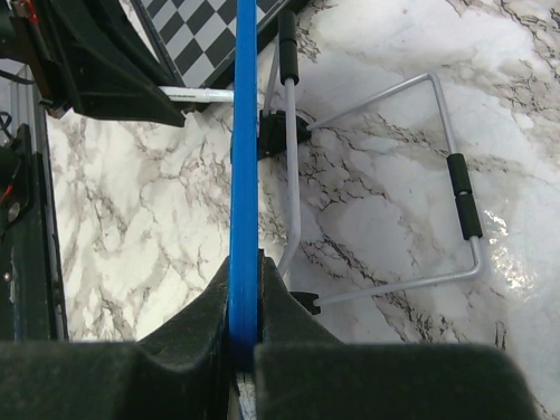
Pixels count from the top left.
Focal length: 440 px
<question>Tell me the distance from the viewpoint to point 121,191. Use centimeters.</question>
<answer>49.7 cm</answer>
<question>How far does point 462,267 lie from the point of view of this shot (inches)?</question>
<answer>10.2 in</answer>
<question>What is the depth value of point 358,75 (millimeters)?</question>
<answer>351 mm</answer>
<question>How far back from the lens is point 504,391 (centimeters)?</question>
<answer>3.2 cm</answer>
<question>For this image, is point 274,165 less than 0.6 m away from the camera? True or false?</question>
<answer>true</answer>
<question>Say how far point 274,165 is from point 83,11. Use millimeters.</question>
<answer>180 mm</answer>
